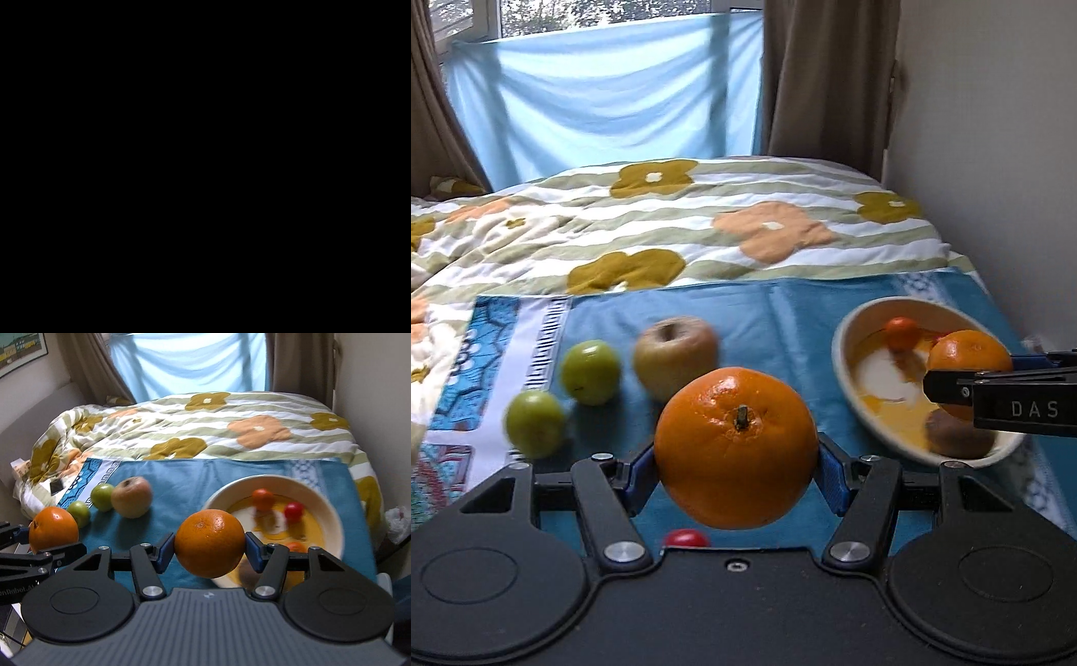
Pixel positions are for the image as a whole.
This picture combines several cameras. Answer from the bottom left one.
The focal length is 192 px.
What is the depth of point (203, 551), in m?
0.112
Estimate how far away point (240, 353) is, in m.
1.221
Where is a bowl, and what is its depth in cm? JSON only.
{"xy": [331, 518], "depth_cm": 23.5}
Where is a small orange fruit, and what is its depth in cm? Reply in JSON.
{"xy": [262, 499], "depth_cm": 27.4}
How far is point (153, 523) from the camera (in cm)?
31.2
